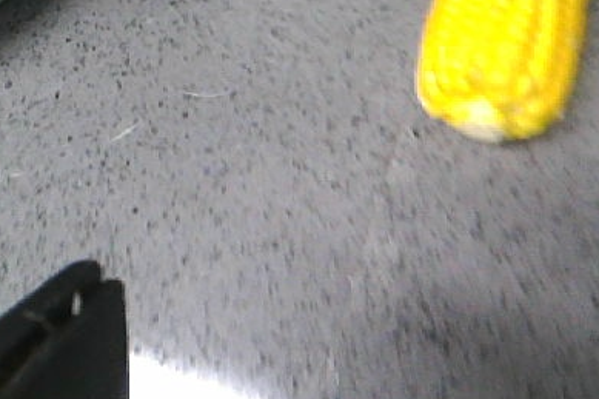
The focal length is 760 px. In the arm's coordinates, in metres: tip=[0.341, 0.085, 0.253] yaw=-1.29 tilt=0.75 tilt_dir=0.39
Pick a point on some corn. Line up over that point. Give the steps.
Corn: at (504, 28)
Spot straight below the gripper: (414, 363)
Error right in the picture ≈ 0.034 m
Error up in the picture ≈ 0.091 m
Picture right, in the arm's axes = (cos(yaw), sin(yaw)) = (cos(-1.29), sin(-1.29)) = (0.277, -0.961)
Picture up, in the arm's axes = (-sin(yaw), cos(yaw)) = (0.961, 0.277)
Move = error right × picture right + error up × picture up = 0.034 × (0.277, -0.961) + 0.091 × (0.961, 0.277) = (0.097, -0.007) m
New position = tip + move = (0.341, 0.085) + (0.097, -0.007) = (0.438, 0.078) m
Distance to move = √(0.097² + (-0.007)²) = 0.097 m
Lined up already (within 0.02 m)? 0.097 ≥ 0.02, so no
